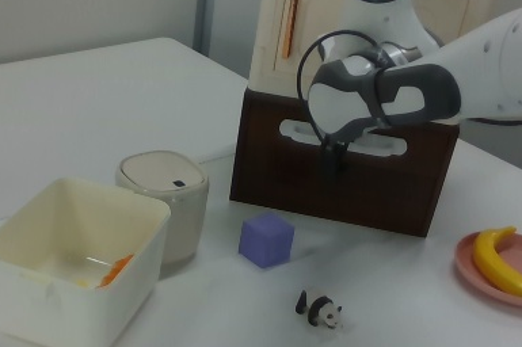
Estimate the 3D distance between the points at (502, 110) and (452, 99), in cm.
4.9
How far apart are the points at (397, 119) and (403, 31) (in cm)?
15.8
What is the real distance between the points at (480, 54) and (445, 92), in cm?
5.0
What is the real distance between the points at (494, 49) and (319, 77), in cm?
25.7
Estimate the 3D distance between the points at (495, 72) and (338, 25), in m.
0.321
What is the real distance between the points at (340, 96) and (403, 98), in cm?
10.6
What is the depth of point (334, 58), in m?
1.122
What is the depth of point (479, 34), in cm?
81.8
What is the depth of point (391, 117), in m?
0.917
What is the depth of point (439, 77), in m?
0.835
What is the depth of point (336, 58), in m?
1.116
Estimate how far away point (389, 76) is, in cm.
89.4
